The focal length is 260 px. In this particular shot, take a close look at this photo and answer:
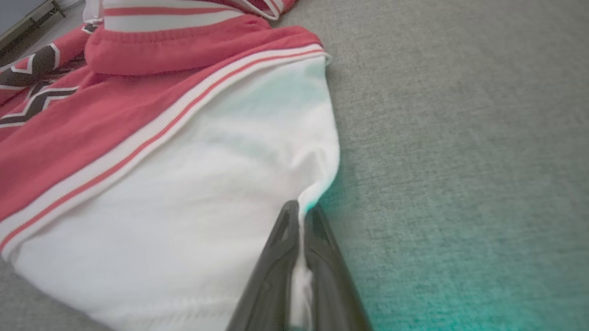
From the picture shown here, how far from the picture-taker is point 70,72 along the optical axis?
16.4 centimetres

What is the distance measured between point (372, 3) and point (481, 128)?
0.111 meters

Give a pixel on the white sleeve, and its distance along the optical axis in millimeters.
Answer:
(199,197), 99 millimeters

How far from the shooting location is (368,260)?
0.261ft

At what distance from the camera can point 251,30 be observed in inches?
5.75

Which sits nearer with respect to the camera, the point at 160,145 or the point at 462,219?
the point at 462,219

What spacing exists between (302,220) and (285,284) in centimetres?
2.3

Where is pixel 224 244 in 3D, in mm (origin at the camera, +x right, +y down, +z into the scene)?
(-24, 27, 86)

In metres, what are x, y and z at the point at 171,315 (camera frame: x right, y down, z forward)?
(-0.038, 0.046, 0.076)

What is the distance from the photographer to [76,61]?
18.8cm

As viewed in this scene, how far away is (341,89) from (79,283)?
0.429ft

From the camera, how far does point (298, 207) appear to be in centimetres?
8.9

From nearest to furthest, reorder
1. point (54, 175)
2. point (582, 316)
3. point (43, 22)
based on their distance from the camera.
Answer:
point (582, 316), point (54, 175), point (43, 22)

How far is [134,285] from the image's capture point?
0.083 m

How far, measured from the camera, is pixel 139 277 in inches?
3.32

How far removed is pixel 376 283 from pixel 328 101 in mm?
75

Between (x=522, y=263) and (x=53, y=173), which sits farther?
(x=53, y=173)

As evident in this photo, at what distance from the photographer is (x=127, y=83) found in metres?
0.145
